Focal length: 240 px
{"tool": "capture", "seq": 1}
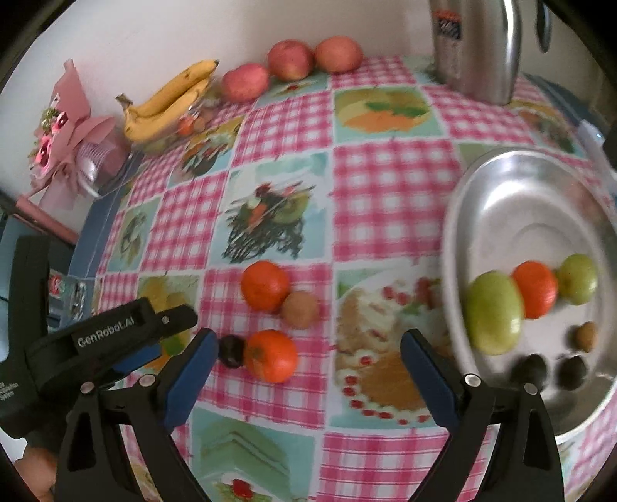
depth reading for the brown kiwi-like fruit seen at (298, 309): 0.151 m
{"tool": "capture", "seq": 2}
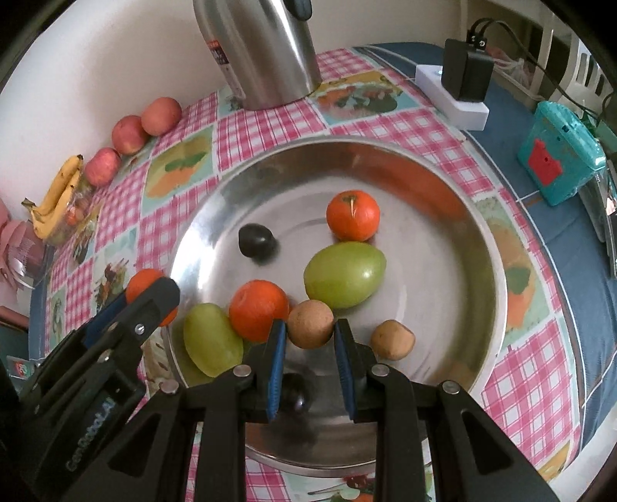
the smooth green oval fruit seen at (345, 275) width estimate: 0.047 m
